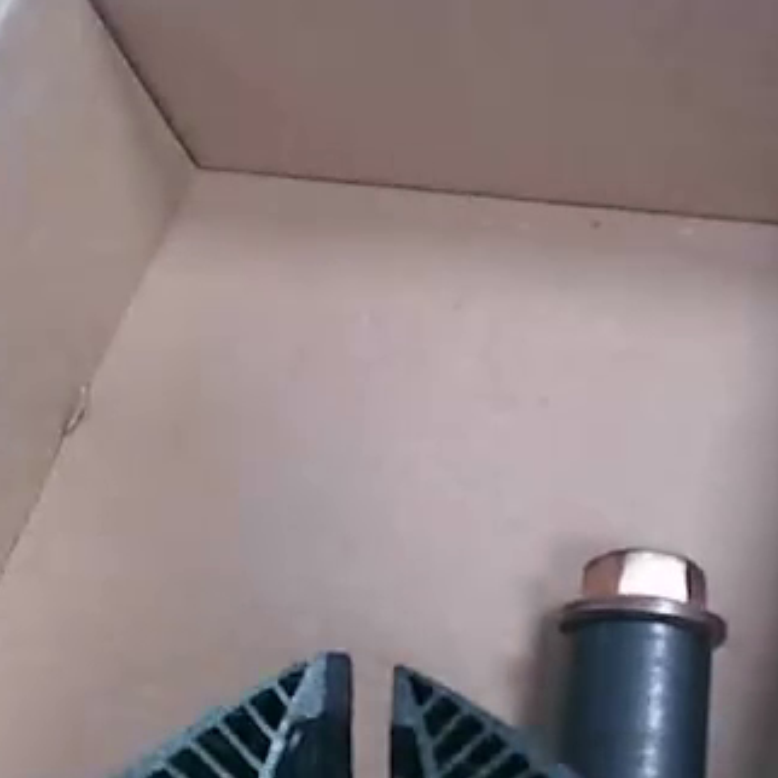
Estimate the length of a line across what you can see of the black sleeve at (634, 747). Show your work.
Actual size ≈ 2.0 cm
Edges: (558, 744), (707, 751)
Size in the image = √((707 − 558)² + (751 − 744)²) = 149 px
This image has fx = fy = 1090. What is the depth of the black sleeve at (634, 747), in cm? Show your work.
Distance from the camera = focal length × actual size ÷ size in the image = 1090 × 2.0 ÷ 149 = 14.6 cm
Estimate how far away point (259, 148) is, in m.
0.216
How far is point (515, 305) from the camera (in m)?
0.199
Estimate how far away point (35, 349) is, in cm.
19.4
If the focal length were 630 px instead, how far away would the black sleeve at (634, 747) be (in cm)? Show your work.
Distance from the camera = focal length × actual size ÷ size in the image = 630 × 2.0 ÷ 149 = 8.5 cm
